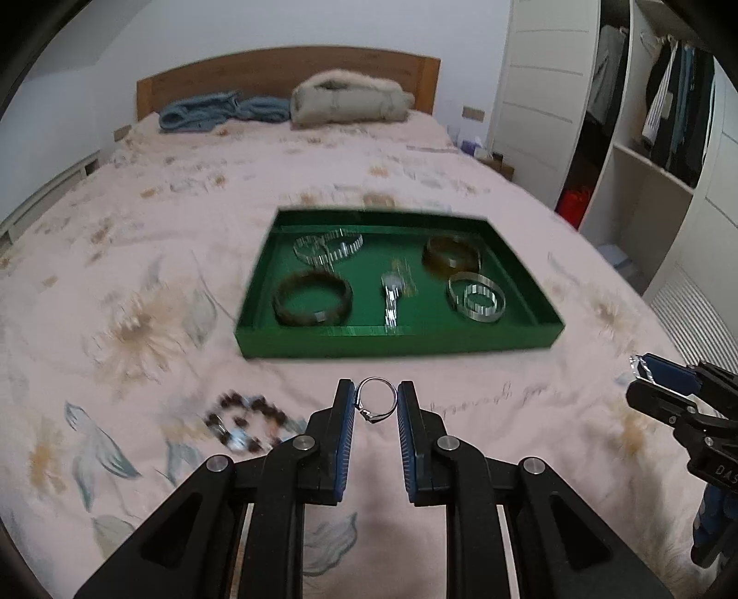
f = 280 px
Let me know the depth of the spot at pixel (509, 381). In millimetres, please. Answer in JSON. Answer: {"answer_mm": 222}
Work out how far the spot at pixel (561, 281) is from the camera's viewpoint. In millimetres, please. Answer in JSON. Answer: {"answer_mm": 342}
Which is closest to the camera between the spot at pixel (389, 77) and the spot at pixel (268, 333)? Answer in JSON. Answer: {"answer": "spot at pixel (268, 333)"}
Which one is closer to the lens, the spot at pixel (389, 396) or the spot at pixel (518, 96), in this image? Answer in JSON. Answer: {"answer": "spot at pixel (389, 396)"}
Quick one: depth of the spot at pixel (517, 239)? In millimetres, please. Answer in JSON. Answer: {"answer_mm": 420}
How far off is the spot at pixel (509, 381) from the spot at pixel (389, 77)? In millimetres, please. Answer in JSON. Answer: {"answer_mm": 1730}
